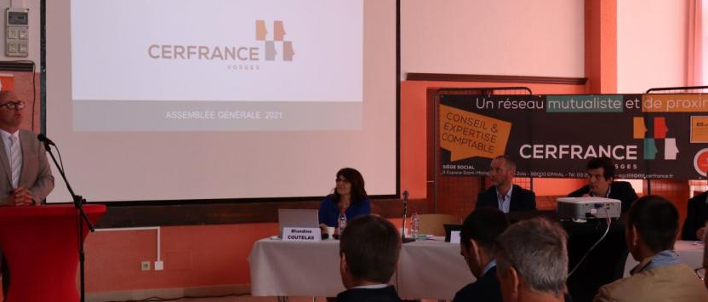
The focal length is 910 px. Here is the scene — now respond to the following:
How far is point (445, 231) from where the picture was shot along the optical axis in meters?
6.04

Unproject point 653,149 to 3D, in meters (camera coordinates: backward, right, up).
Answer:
(-7.70, 2.56, 0.01)

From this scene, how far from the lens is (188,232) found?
771 cm

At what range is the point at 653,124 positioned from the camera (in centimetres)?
770

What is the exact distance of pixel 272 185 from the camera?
792 centimetres

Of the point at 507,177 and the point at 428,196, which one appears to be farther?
the point at 428,196

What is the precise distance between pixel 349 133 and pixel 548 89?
2.25m

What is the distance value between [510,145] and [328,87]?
65.8 inches

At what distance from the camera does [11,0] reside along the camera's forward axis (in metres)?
7.02

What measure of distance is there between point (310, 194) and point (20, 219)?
13.8ft

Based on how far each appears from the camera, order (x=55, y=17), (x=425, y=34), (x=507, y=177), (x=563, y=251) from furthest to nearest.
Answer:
(x=425, y=34), (x=55, y=17), (x=507, y=177), (x=563, y=251)

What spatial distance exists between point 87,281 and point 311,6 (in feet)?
9.80

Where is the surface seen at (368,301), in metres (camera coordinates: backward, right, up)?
(-2.52, 0.04, -0.42)

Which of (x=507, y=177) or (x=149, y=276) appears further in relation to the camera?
(x=149, y=276)

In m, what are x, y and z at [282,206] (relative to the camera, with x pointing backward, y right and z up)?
(-7.95, -0.63, -0.48)

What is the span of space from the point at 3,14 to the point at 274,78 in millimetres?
2215

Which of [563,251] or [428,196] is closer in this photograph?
[563,251]

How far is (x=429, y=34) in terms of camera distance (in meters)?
8.50

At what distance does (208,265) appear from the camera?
7.82 metres

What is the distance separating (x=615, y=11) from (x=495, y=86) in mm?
1513

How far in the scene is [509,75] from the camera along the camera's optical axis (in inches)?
349

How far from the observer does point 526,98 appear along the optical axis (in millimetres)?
7872

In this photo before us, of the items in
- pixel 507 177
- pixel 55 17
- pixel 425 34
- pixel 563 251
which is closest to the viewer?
pixel 563 251
